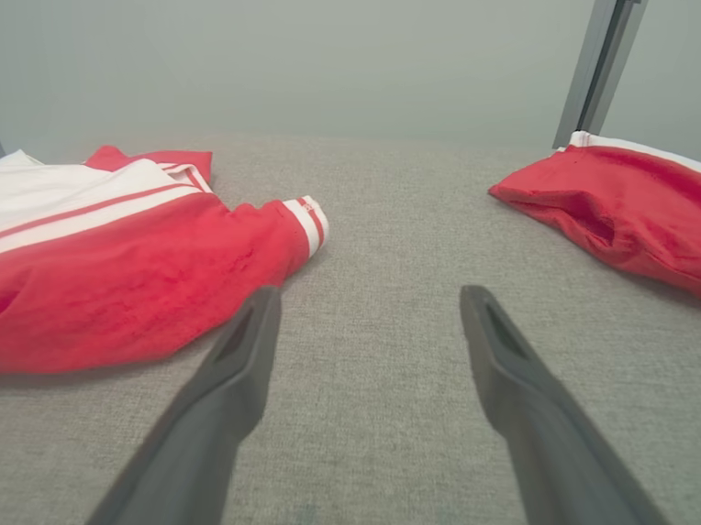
In this image, the depth of the spot at pixel x=91, y=196 is roughly 22.4 cm.
The depth of the spot at pixel x=549, y=5 minus the depth of the spot at pixel x=585, y=178 comes out to 28.2 cm.
The spot at pixel x=440, y=455 and the spot at pixel x=585, y=178 sit about 22.8 cm from each other.
Relative to the camera, the spot at pixel x=461, y=190 sits at a depth of 31.7 cm.
